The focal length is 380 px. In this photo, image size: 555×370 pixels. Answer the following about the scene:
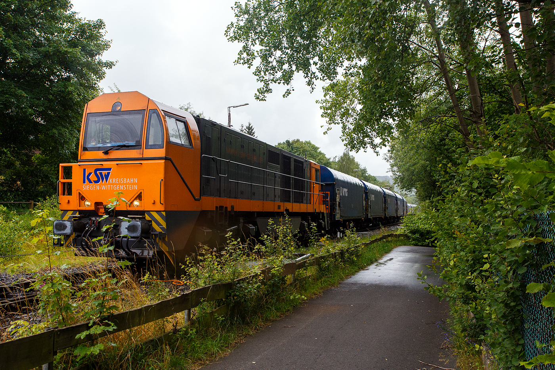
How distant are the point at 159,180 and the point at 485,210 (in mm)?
6139

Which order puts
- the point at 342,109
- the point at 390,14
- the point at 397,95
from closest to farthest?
the point at 390,14 < the point at 397,95 < the point at 342,109

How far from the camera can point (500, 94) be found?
11.2 m

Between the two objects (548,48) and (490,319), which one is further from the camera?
(548,48)

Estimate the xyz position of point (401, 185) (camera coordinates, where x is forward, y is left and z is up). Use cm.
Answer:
(3300, -1089, -3)

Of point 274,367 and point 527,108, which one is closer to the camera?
point 274,367

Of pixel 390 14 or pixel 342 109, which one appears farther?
pixel 342 109

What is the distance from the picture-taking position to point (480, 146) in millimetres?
4727

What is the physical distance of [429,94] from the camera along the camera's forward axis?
21828 millimetres

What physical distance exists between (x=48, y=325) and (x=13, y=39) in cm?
2134

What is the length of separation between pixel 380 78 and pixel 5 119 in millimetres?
20959

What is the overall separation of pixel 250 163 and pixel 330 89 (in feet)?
28.8

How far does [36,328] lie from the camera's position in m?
3.38

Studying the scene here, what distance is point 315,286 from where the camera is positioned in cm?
771

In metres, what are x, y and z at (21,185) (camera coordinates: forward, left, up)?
(25.39, 17.34, 0.00)

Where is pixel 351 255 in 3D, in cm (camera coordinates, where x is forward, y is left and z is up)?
(1065, -209, -201)

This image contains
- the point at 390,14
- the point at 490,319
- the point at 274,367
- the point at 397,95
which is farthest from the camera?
the point at 397,95

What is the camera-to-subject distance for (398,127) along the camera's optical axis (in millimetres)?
12070

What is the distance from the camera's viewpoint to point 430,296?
7.32 metres

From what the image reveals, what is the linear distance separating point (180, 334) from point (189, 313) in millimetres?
290

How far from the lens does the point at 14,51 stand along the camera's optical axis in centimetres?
1798

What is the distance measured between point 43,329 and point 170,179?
4762 mm

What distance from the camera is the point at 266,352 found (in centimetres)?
442
